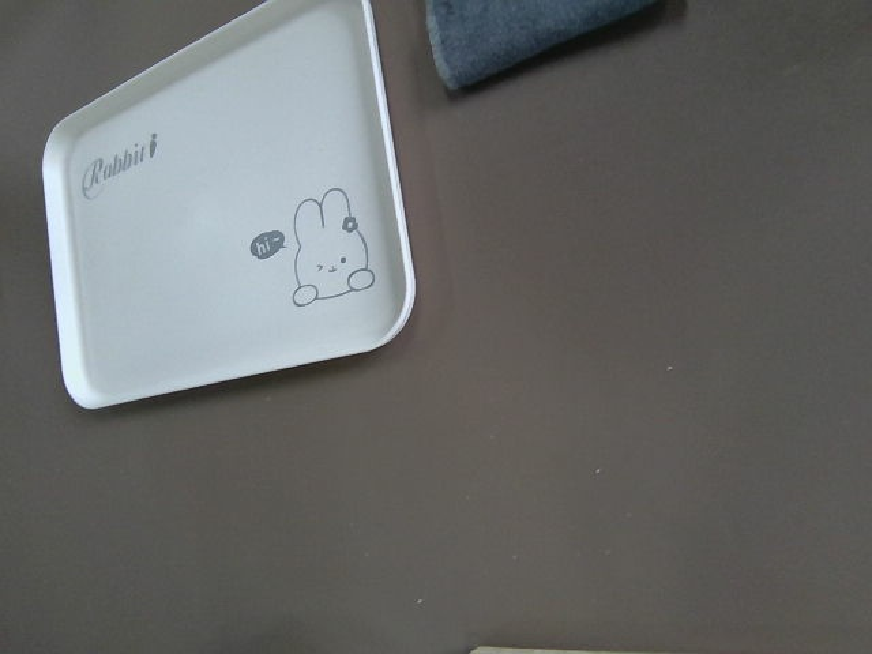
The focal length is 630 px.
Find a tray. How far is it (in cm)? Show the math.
Pixel: (228, 239)
Endpoints: (193, 43), (246, 374)
Apparent size = √((246 - 193)² + (374 - 43)²) = 335 px
Physical size ≈ 22.9 cm
Depth = focal length · physical size / apparent size = 630 · 22.9 / 335 = 43.1 cm
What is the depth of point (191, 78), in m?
0.429
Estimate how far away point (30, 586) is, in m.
0.500
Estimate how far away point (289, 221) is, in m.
0.391
